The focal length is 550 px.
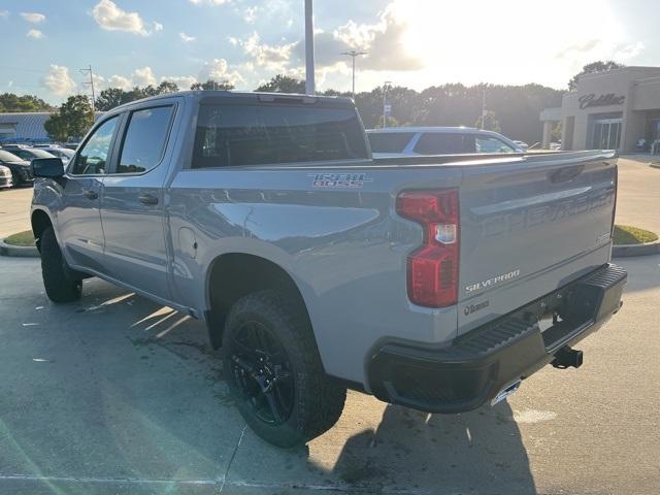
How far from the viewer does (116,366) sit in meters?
4.22

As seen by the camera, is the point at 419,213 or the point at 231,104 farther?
the point at 231,104

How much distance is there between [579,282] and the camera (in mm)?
3117

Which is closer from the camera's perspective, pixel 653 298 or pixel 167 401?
pixel 167 401

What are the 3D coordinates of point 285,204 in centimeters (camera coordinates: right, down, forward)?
(-22, -21, 271)

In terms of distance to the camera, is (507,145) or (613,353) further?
(507,145)

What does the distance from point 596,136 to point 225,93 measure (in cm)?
5221

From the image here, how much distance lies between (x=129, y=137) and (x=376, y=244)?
275 centimetres

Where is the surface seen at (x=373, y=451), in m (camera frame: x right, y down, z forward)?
(0.24, 1.14, 3.06)

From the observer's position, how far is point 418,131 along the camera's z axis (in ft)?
34.1

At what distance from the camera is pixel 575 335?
2861 millimetres

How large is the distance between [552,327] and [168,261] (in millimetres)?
2414

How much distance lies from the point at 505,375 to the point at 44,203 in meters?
4.86

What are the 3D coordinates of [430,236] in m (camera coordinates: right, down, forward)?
(0.40, -0.04, 2.19)

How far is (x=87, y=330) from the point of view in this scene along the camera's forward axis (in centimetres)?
502

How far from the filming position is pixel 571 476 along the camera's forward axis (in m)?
2.78

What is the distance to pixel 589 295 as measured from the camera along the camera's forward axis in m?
3.04

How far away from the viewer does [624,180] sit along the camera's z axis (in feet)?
64.8

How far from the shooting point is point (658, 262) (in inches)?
280

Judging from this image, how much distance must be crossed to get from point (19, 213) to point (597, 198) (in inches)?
534

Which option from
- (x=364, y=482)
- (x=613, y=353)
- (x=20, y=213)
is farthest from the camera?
(x=20, y=213)

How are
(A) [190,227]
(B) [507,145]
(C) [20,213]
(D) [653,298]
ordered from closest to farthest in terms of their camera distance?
(A) [190,227] → (D) [653,298] → (B) [507,145] → (C) [20,213]

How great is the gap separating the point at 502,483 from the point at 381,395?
0.87 metres
